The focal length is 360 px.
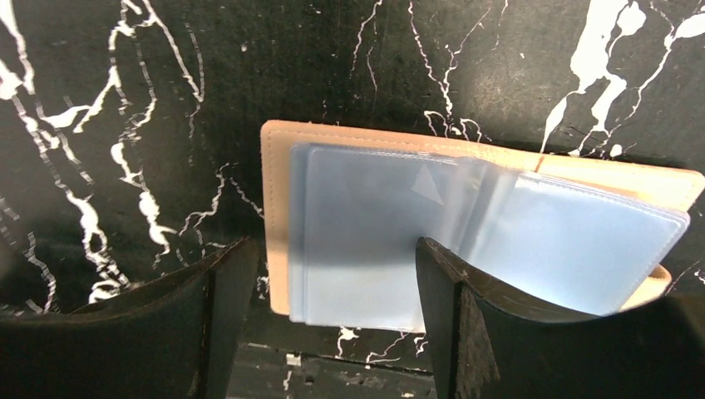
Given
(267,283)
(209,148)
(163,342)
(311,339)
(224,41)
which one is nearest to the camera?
(163,342)

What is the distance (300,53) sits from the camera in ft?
0.397

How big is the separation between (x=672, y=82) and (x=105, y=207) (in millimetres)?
227

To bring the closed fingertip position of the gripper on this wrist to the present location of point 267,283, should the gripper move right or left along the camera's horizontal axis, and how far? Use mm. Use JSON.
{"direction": "left", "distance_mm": 35}

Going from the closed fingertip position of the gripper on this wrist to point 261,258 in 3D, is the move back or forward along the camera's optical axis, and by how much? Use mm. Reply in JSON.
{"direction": "forward", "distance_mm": 23}

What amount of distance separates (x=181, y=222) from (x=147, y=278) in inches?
1.89

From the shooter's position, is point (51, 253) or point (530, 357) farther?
point (51, 253)

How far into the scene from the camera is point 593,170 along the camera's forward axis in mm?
130

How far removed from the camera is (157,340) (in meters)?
0.072

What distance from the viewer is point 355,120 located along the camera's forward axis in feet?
0.431

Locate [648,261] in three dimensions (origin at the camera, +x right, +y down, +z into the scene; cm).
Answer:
(11.6, 2.3, 13.9)

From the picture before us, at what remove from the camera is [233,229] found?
16.4 centimetres

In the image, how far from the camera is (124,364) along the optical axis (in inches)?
2.44

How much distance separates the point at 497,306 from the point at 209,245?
13.8 centimetres

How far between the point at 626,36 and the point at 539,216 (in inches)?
2.51

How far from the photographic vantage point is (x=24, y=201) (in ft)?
0.550

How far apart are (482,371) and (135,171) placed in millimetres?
151

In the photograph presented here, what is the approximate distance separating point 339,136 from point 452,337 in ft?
0.251

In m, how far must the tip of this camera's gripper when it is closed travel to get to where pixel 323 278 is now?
0.025

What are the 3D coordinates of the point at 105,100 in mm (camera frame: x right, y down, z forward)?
(-95, -39, 137)

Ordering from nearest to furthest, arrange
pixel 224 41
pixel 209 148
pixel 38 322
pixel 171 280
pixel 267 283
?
pixel 38 322, pixel 171 280, pixel 224 41, pixel 209 148, pixel 267 283

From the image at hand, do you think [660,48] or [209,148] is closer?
[660,48]

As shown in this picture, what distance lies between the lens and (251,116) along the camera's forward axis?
0.441 ft

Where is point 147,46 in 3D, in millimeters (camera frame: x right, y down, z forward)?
(-72, -55, 124)

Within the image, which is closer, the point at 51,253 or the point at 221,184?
the point at 221,184

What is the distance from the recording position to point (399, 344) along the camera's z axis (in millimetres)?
197

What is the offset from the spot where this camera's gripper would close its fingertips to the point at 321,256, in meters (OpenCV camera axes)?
(-0.006, 0.006, 0.010)
